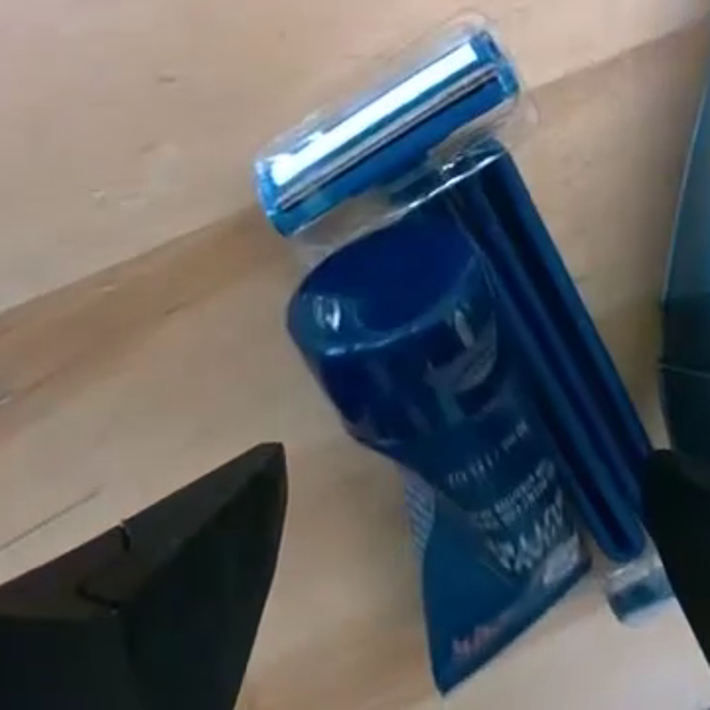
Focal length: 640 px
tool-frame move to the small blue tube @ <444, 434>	Left 0.2 inches, up 0.6 inches, back 0.6 inches
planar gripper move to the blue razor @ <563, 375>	Right 0.7 inches, up 0.5 inches
